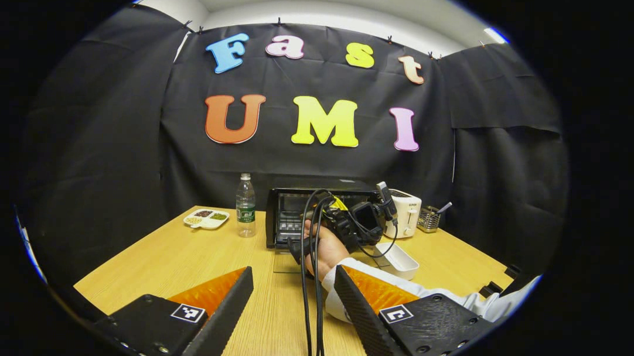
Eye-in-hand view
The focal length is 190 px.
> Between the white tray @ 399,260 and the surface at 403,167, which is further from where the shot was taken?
I think the surface at 403,167.
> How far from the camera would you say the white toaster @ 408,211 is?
Around 52.4 centimeters.
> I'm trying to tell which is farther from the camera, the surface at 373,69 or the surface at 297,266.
The surface at 373,69, it's more distant.
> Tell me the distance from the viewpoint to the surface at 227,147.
Looks like 79.0 centimeters.
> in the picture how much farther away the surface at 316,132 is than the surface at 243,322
Roughly 68.7 centimeters.
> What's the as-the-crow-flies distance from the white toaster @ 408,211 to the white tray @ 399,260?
18.5 centimeters or so.
